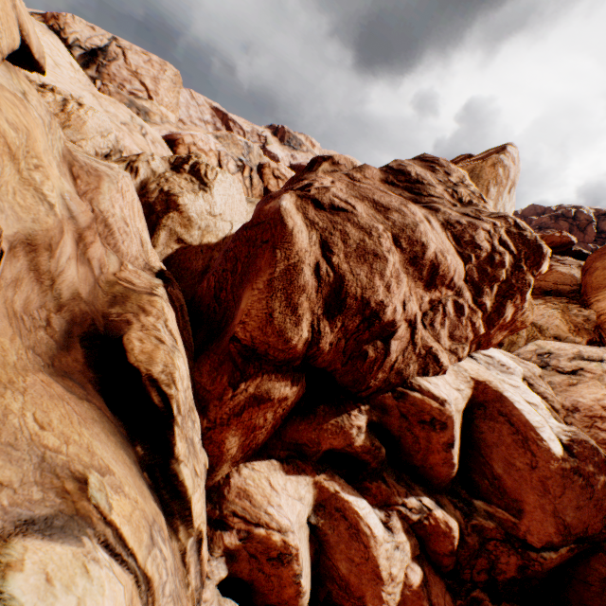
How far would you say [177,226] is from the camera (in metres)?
19.1

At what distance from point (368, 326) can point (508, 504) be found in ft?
23.9

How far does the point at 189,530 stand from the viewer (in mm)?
6926

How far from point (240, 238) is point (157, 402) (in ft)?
23.7

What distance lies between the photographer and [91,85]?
98.3 ft

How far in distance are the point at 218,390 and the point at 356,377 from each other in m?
4.85

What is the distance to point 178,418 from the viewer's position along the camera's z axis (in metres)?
7.25

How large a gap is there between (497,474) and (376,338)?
6111 mm

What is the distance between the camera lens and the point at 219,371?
32.0 ft

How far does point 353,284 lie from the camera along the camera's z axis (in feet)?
34.7

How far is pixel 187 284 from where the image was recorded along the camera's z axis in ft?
66.2

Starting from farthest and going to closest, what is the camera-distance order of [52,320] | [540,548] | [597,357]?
[597,357] > [540,548] > [52,320]

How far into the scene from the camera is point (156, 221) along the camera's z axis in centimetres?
1830

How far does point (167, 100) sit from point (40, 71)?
87.1 metres

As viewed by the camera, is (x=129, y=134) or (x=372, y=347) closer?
(x=372, y=347)

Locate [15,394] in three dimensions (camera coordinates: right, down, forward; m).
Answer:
(-4.55, 1.45, 4.80)

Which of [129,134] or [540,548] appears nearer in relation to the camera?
[540,548]

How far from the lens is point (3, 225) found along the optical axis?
6254mm

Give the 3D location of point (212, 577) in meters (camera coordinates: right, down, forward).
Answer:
(-2.36, 7.14, 7.89)

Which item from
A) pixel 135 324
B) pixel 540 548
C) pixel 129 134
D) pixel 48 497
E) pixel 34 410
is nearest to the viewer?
pixel 48 497

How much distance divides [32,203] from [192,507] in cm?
788

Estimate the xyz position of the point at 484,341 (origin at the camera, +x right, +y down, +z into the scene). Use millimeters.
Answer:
(8579, 1814, 14336)
